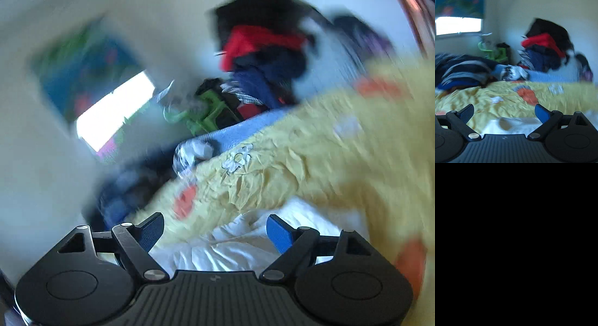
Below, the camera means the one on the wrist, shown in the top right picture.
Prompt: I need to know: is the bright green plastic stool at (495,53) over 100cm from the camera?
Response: yes

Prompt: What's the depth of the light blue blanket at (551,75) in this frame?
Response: 71.2cm

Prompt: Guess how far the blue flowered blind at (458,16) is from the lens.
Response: 148.9cm

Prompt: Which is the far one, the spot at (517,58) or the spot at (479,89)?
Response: the spot at (517,58)

